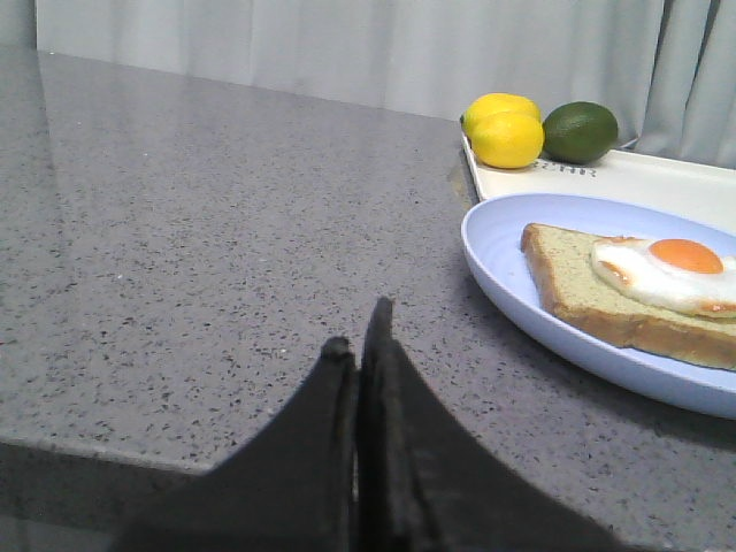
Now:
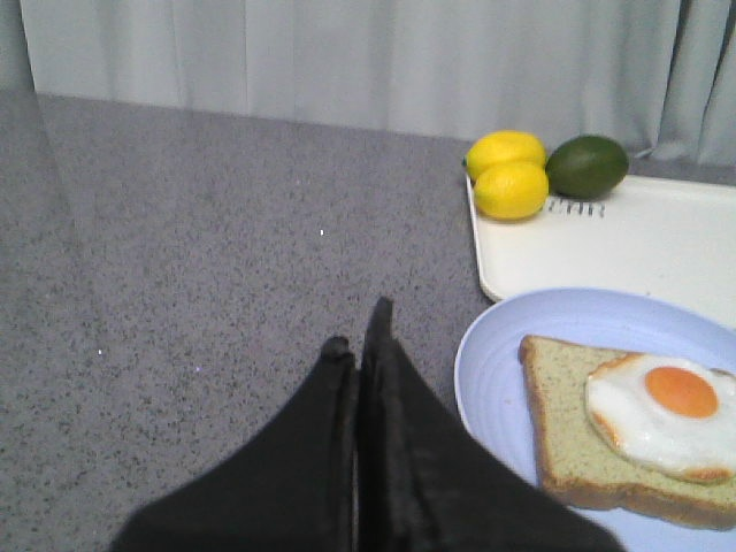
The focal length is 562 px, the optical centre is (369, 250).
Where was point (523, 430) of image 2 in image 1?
[529, 294]
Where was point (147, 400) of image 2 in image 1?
[143, 243]
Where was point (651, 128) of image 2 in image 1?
[636, 118]
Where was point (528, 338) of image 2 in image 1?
[532, 225]
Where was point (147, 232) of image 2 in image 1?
[146, 142]
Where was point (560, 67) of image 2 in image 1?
[551, 54]
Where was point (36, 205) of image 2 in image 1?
[34, 115]
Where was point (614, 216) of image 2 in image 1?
[605, 176]
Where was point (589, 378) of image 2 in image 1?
[595, 246]
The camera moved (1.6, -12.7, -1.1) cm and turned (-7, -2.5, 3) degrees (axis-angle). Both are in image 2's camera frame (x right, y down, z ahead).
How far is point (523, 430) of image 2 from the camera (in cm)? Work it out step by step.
Match in image 1: (529, 294)
Lens distortion: small
With the camera's turn undone = (529, 294) rotated by (7, 2.5, -3) degrees = (556, 216)
Shift in y = 216 - 430 = -214 px
Pixels from centre = 216 - 250 = -34 px
Depth = (focal length · move down - pixels from centre · move ahead) / shift = (562 · (-12.7) - (-34) · (-1.1)) / (-214) = (-7137.4 - 37.4) / (-214) = -7174.8 / (-214) = 33.5 cm
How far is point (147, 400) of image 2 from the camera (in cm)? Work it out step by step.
Match in image 1: (143, 243)
Lens distortion: small
With the camera's turn undone = (143, 243) rotated by (7, 2.5, -3) degrees = (168, 186)
Shift in y = 186 - 400 = -214 px
Pixels from centre = 186 - 250 = -64 px
Depth = (focal length · move down - pixels from centre · move ahead) / shift = (562 · (-12.7) - (-64) · (-1.1)) / (-214) = (-7137.4 - 70.4) / (-214) = -7207.8 / (-214) = 33.7 cm
